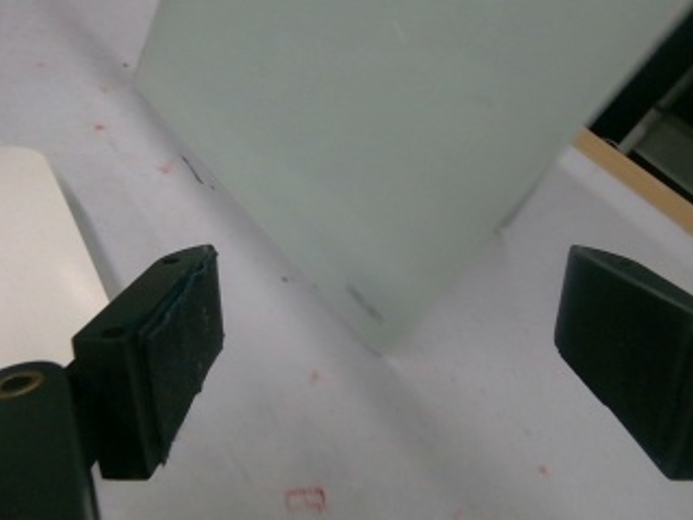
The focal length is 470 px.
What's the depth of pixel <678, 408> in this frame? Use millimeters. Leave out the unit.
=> 69
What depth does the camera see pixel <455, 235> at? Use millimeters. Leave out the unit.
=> 174
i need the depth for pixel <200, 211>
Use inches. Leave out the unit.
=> 9.1
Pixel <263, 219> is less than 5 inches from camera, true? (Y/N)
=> N.
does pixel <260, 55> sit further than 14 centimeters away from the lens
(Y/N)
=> Y.
